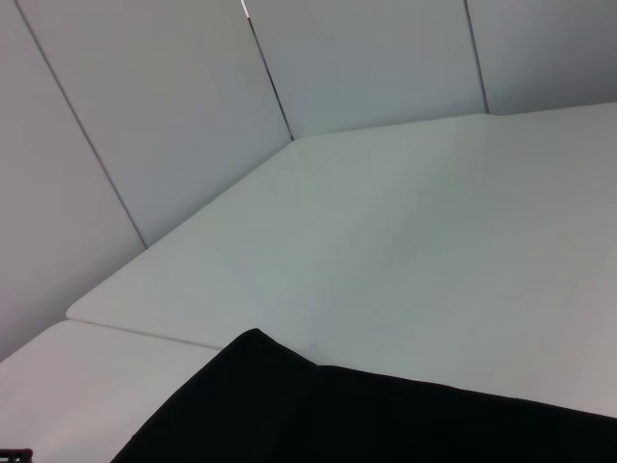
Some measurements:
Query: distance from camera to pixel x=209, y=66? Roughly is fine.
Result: 1032 mm.
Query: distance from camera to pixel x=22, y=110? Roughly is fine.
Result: 813 mm.
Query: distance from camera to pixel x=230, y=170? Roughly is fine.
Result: 1091 mm.
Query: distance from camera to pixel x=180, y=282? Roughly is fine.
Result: 785 mm.
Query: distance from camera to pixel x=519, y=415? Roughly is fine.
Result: 393 mm.
